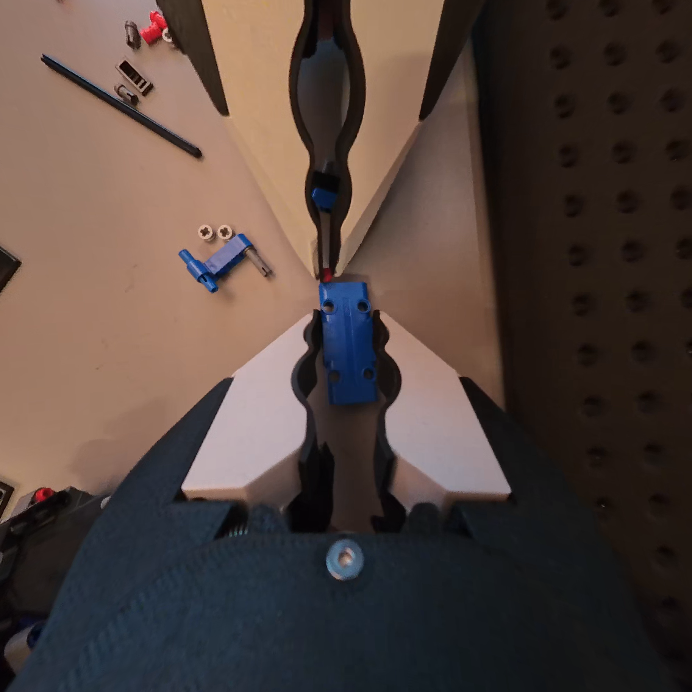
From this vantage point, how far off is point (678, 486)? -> 126 millimetres
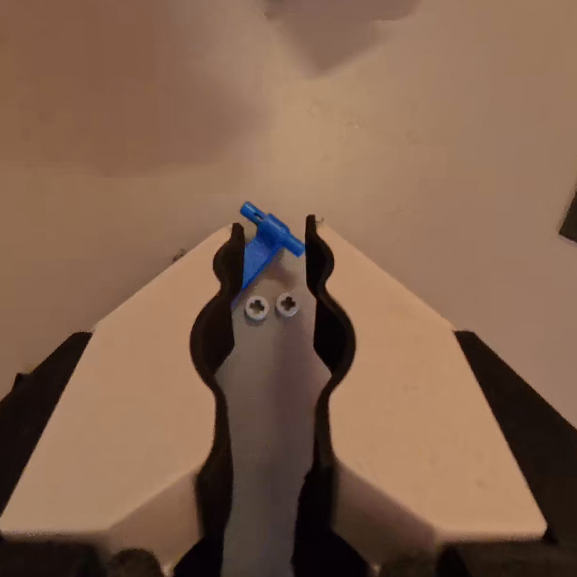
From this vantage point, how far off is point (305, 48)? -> 195 millimetres
